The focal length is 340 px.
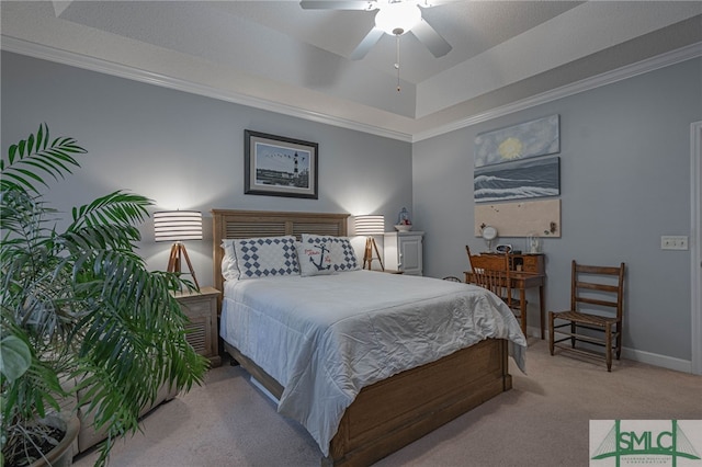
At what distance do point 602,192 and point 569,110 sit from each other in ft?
3.00

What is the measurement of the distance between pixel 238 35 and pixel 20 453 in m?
3.08

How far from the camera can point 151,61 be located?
2.88 m

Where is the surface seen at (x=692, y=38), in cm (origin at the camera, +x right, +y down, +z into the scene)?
(265, -151, 263)

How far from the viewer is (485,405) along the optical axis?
231cm

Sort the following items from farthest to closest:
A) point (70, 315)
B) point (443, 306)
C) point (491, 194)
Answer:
1. point (491, 194)
2. point (443, 306)
3. point (70, 315)

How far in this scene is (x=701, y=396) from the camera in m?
2.38

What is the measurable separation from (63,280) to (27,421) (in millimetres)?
405

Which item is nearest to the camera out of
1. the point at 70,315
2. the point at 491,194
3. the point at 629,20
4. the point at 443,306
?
the point at 70,315

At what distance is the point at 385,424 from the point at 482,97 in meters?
3.36

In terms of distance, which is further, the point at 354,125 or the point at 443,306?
the point at 354,125

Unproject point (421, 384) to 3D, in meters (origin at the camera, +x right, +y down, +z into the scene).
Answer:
(0.42, 0.89, 1.99)

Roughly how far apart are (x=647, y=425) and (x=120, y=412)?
2.63 m

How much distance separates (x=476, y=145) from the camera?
4281mm

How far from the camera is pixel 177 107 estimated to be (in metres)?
3.25

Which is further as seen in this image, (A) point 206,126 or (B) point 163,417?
(A) point 206,126

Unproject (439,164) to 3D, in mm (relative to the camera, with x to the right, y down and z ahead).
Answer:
(1254, -974, 4809)

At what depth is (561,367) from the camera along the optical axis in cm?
291

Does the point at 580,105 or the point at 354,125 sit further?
the point at 354,125

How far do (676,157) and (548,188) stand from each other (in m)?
1.00

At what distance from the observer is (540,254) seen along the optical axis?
365 centimetres

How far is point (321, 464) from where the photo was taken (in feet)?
5.49

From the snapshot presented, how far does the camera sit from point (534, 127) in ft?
12.2
